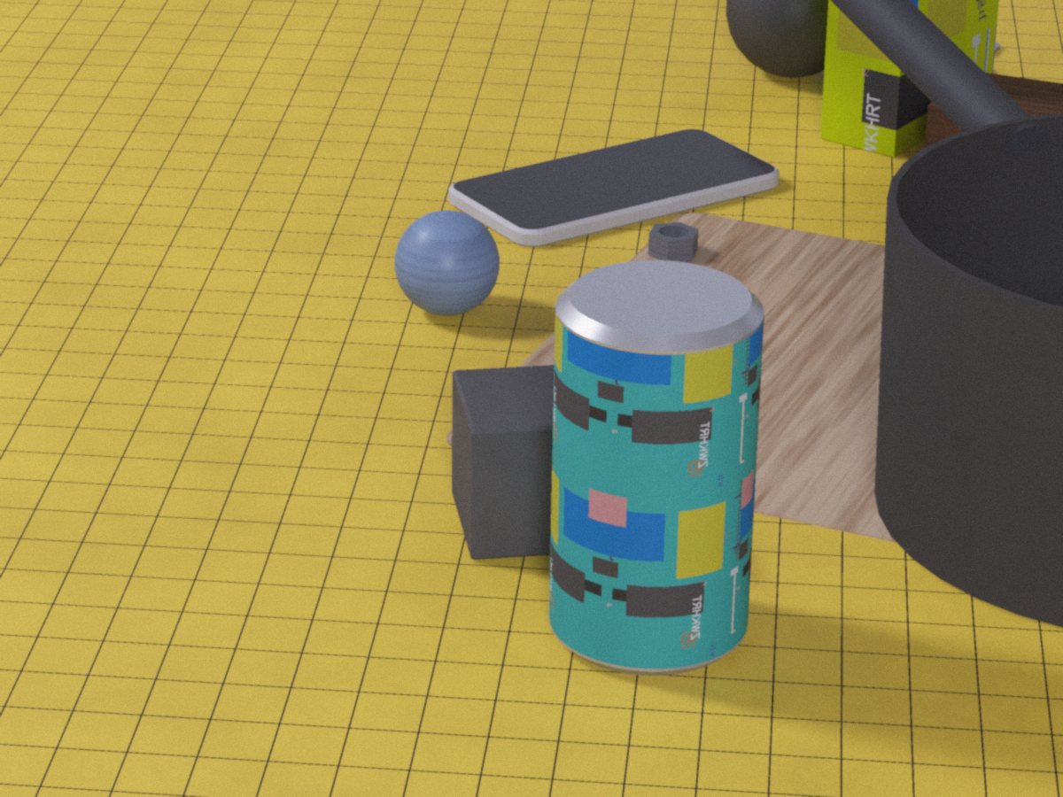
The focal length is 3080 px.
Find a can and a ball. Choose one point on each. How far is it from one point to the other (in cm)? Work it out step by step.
Can: pixel (654, 465), depth ≈ 96.3 cm
Ball: pixel (446, 263), depth ≈ 122.9 cm
Gap in the image plane ≈ 10.4 cm
Depth gap = 122.9 - 96.3 = 26.6 cm
Distance = √(gap in the image plane² + depth gap²) = √(10.4² + 26.6²) = 28.6 cm
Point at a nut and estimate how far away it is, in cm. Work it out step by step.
Location: (673, 242)
Edge pixels: (648, 240), (697, 243)
Size in pixels = √((697 - 648)² + (243 - 240)²) = 49 px
Physical size ≈ 2.1 cm
Depth = focal length × physical size / size in pixels = 3080 × 2.1 / 49 = 132.0 cm
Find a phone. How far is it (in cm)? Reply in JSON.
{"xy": [612, 187], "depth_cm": 136.3}
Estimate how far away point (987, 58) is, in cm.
147.5
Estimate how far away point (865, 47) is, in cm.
141.0
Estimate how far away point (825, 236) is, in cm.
133.5
